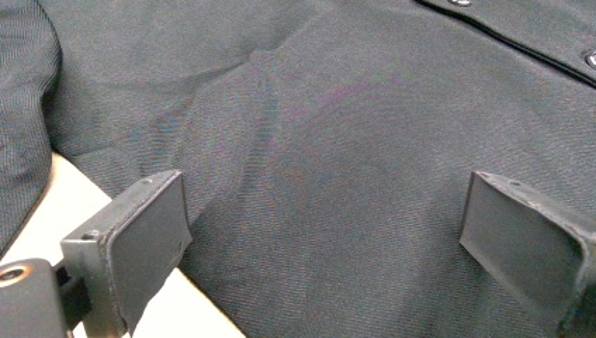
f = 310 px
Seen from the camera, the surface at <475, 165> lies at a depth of 108 mm.
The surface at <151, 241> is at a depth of 69 mm.
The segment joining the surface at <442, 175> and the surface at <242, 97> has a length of 80 mm.
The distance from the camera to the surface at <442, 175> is 107 mm.
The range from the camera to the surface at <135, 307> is 63 mm.
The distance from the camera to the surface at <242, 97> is 121 mm.
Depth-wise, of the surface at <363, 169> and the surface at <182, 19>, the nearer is the surface at <363, 169>.
